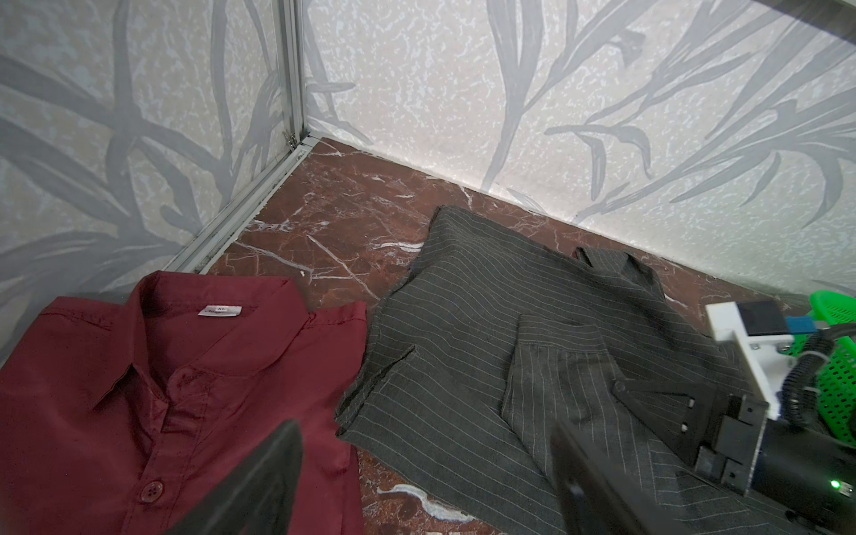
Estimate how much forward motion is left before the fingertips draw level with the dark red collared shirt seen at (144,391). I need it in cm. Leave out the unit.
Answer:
11.2
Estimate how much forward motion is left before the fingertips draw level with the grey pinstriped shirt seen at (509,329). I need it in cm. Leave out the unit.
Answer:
26.8
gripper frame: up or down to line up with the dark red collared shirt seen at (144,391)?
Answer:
down
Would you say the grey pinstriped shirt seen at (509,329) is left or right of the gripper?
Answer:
right
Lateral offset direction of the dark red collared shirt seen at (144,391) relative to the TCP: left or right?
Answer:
left
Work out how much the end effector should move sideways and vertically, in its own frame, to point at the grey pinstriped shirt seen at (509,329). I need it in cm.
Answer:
right by 11.7; down by 16.8
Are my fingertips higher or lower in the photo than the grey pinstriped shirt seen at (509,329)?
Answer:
lower
